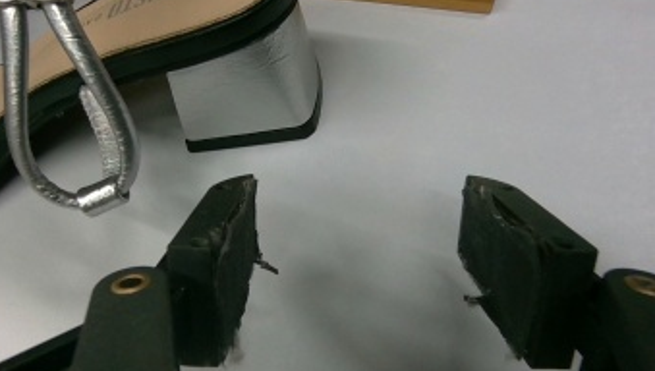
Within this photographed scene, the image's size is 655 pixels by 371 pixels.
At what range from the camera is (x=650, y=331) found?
2.15 inches

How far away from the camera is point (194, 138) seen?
0.501 ft

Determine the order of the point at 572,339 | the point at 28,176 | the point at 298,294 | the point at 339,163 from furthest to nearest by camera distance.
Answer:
the point at 339,163 → the point at 298,294 → the point at 28,176 → the point at 572,339

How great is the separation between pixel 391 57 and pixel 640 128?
89 millimetres

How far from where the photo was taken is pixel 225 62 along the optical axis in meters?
0.128

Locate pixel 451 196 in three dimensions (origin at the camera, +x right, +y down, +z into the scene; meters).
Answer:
(0.038, 0.003, 0.130)

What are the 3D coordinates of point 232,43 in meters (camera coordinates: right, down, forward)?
(-0.027, -0.041, 0.121)

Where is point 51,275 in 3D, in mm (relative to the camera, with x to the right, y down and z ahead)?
(-91, 30, 137)

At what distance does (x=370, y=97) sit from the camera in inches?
6.27

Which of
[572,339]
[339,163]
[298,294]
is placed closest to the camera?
[572,339]

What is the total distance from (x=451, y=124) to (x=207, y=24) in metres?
0.086

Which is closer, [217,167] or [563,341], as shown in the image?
[563,341]

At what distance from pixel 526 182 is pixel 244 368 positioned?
9.8 centimetres

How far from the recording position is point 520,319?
7.2cm

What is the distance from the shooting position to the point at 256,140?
0.502 ft

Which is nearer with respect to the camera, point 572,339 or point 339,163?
point 572,339

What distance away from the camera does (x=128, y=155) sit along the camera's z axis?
102 mm

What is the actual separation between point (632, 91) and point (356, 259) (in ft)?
0.362

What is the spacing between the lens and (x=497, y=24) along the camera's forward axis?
0.563 ft

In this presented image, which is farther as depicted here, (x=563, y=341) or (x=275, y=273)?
(x=275, y=273)

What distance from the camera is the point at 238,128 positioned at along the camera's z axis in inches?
5.87
